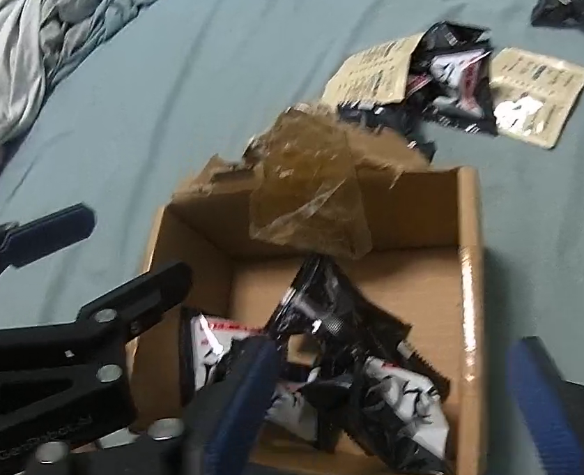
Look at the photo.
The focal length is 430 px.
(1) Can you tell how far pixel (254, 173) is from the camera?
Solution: The camera is 21.7 centimeters from pixel (254, 173).
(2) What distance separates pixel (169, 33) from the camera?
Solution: That's 57.3 centimeters.
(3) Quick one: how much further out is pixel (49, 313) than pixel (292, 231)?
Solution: Around 15.0 centimeters deeper.
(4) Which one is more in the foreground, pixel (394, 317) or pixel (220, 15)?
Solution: Pixel (394, 317) sits closer.
